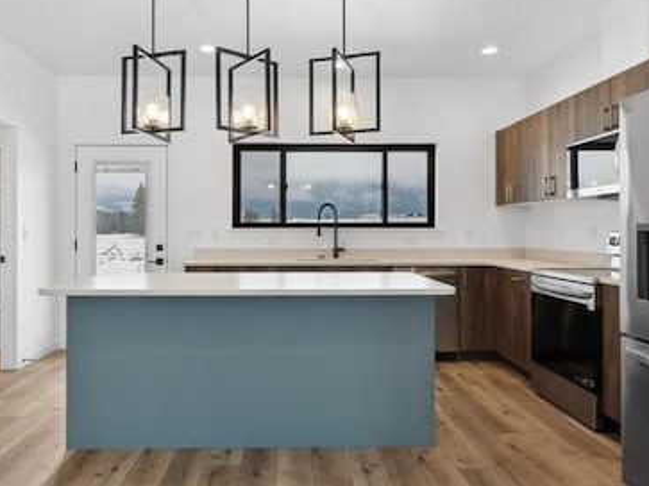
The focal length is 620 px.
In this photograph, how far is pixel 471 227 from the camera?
6026 millimetres

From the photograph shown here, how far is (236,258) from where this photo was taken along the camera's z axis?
5.84 metres

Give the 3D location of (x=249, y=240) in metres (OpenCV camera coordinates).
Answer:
(-0.73, -0.03, 5.92)

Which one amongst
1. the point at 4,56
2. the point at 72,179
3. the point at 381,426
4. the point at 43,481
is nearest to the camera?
the point at 43,481

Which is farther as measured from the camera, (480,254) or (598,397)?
(480,254)

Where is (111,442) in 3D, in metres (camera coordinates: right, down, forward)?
(-1.10, 1.03, 3.19)

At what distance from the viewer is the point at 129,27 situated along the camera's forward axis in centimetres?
439

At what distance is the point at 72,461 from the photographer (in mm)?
3017

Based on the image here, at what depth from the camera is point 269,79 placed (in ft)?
10.4

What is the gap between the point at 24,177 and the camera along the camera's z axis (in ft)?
16.4

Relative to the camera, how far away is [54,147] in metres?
5.67

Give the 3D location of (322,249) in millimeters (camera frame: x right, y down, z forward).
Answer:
(-24, 56, 5911)

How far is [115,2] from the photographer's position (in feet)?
12.8

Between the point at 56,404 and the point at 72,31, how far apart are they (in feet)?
8.74

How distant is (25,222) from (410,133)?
3545 mm

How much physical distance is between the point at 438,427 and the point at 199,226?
10.4ft

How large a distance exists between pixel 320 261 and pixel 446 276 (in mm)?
1071

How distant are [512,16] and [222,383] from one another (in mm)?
3100

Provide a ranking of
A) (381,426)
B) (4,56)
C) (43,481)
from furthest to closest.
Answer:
(4,56) → (381,426) → (43,481)

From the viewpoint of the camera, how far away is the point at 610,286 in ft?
11.2

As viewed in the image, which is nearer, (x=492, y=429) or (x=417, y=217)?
(x=492, y=429)

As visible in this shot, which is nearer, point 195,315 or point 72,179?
point 195,315

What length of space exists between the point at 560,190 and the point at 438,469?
2.49m
